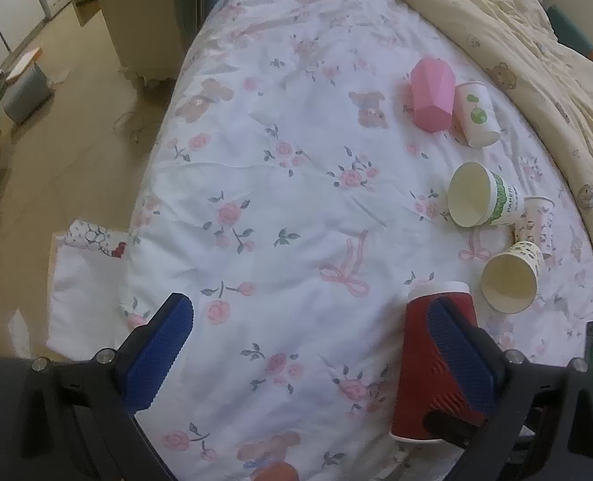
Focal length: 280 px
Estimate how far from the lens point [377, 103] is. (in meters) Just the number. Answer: 0.309
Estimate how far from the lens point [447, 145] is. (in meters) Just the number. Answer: 0.313
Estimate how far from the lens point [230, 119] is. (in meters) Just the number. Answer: 0.252
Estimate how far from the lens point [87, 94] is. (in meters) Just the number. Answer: 0.786
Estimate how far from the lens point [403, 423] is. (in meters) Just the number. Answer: 0.160
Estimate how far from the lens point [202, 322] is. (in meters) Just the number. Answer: 0.200
